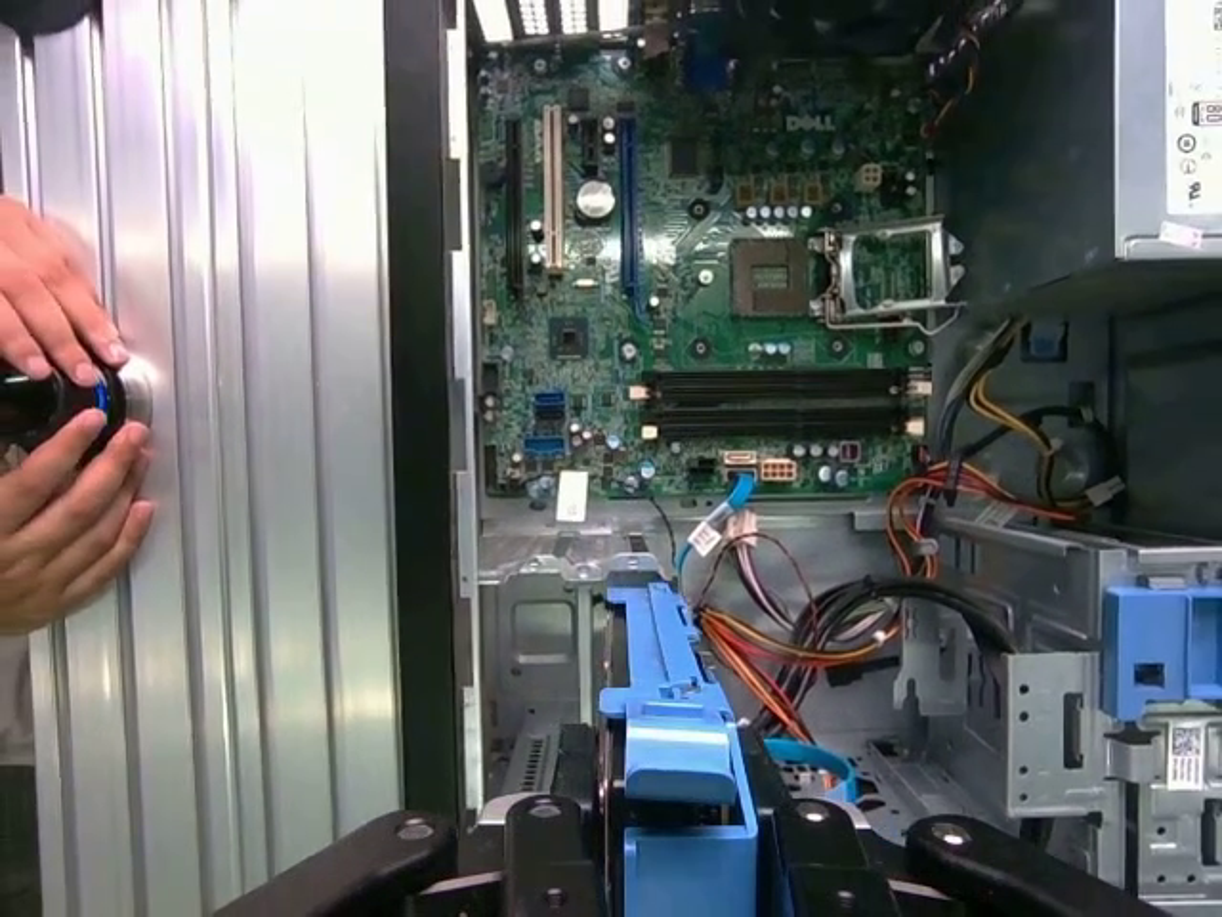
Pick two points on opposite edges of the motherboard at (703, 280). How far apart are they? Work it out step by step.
True size ~ 23.0 cm
Endpoints: (703, 73), (703, 493)
Apparent size = 493 - 73 = 420 px
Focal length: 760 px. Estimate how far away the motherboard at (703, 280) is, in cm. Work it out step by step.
Depth = focal length * true size / apparent size = 760 * 23.0 / 420 = 41.6 cm
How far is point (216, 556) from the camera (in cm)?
43.5
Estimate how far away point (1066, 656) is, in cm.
27.4
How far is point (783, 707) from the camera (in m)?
0.366
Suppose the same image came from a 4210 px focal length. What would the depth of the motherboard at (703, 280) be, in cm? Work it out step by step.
Depth = focal length * true size / apparent size = 4210 * 23.0 / 420 = 230.5 cm
